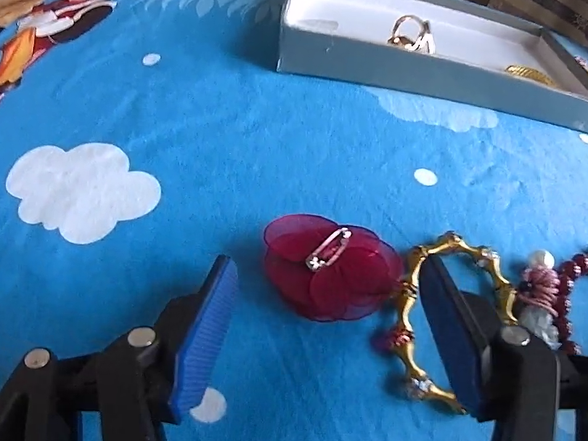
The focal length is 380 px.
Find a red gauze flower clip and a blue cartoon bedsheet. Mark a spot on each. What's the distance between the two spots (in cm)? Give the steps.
Red gauze flower clip: at (331, 270), depth ≈ 12.5 cm
Blue cartoon bedsheet: at (126, 137), depth ≈ 18.0 cm
Gap across the image ≈ 11.9 cm
Depth gap = 18.0 − 12.5 = 5.5 cm
Total distance = √(gap across the image² + depth gap²) = √(11.9² + 5.5²) = 13.1 cm
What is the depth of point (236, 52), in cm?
25.7
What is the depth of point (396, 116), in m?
0.23
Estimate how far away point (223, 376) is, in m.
0.11
